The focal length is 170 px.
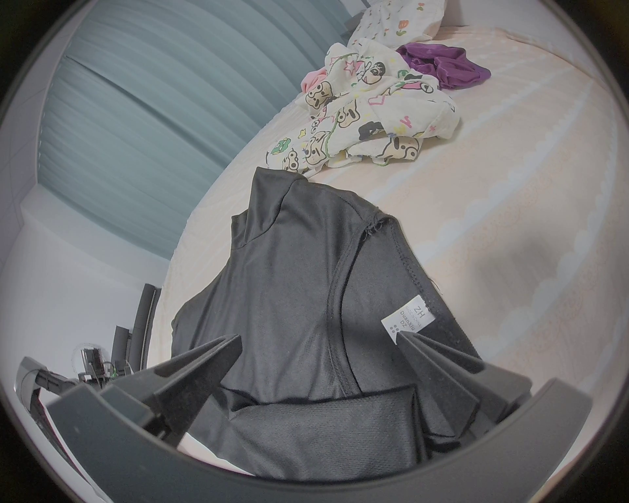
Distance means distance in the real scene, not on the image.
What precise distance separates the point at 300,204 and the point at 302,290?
0.331 feet

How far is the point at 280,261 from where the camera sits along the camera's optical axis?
196 mm

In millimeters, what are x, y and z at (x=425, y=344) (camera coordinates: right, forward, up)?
(53, 66, -44)

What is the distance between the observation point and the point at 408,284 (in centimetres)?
10.9

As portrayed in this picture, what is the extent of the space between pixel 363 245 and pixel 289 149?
22.5 centimetres

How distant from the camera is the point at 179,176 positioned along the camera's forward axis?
124.1 cm

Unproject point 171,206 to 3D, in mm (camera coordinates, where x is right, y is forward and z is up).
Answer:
(-1528, 1456, 483)

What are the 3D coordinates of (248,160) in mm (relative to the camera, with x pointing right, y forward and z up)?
(-262, 607, 366)

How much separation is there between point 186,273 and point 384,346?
651 mm

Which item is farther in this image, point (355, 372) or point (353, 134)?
point (353, 134)

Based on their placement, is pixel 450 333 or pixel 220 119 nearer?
pixel 450 333

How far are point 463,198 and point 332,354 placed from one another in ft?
0.526

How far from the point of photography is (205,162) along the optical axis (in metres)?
1.229

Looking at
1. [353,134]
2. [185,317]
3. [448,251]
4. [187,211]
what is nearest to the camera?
[448,251]

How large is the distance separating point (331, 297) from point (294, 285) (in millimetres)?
47

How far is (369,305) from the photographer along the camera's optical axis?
12.1 cm

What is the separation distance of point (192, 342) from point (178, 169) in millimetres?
1651

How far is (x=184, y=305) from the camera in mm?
362

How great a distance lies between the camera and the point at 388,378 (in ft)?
0.292

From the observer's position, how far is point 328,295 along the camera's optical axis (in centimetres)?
13.9

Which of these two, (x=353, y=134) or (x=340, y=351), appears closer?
(x=340, y=351)

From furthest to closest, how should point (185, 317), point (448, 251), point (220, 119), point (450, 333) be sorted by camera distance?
point (220, 119)
point (185, 317)
point (448, 251)
point (450, 333)

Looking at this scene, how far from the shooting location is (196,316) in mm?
294
